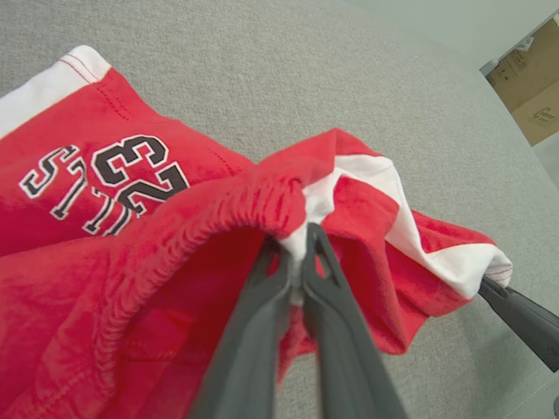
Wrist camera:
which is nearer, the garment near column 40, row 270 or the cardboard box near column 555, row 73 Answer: The garment
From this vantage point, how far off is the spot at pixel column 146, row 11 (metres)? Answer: Approx. 0.220 m
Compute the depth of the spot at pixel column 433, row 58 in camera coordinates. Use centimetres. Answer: Approx. 43.8 cm
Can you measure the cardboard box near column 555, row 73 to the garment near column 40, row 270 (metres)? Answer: Approx. 1.256 m
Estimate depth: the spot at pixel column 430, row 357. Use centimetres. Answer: Approx. 21.7 cm
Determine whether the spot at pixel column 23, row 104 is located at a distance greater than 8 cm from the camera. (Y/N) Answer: Y
